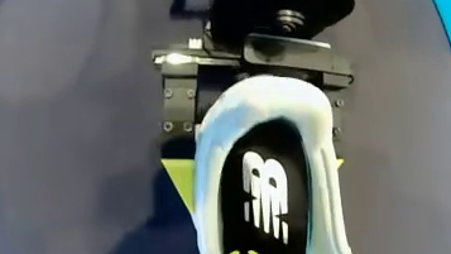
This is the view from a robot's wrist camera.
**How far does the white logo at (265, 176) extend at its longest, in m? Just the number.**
0.047

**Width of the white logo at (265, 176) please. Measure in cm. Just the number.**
2.3

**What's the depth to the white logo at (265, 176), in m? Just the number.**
0.168

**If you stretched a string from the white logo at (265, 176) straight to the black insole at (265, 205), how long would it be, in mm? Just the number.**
19

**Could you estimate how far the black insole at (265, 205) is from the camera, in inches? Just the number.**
6.6

